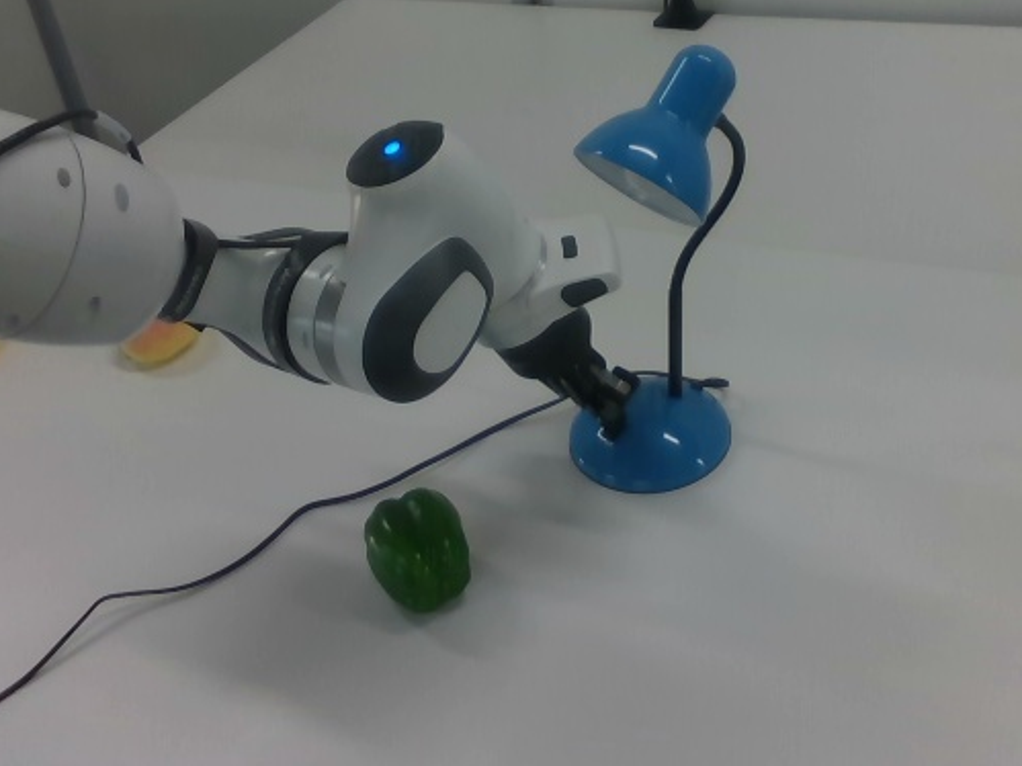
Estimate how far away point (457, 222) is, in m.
0.798
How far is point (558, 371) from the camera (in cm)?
92.7
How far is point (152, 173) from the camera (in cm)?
63.3
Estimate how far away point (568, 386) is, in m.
0.958
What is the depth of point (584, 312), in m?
0.935
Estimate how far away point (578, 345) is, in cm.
92.4
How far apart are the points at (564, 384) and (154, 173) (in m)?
0.414
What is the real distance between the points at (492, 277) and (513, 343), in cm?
7.1
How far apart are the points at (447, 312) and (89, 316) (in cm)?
24.2
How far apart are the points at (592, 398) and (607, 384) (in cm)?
4.3
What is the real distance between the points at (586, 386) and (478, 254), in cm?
19.2
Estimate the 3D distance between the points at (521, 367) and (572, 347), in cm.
4.1
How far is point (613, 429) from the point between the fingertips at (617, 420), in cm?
1.4
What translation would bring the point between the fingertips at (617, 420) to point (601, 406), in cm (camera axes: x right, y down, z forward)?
-1.6, -1.7, -4.4
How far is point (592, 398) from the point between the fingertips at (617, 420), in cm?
6.7
